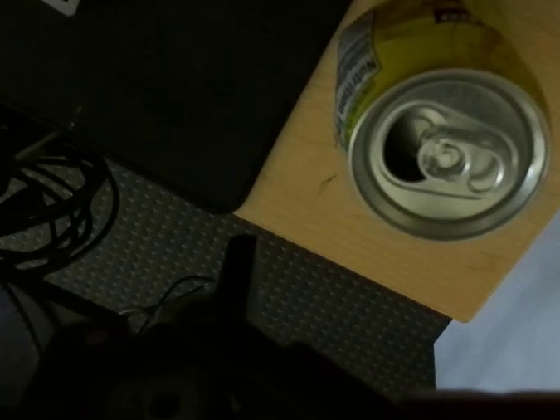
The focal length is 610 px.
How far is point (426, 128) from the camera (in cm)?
16.6
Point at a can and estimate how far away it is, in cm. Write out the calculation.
Position in the image: (442, 129)
Edges: (348, 163), (528, 69)
Span in pixels = √((528 - 348)² + (163 - 69)²) = 203 px
Real span ≈ 5.6 cm
Depth = focal length × real span / span in pixels = 610 × 5.6 / 203 = 16.8 cm
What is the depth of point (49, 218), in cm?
47.8
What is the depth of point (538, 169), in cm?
17.1
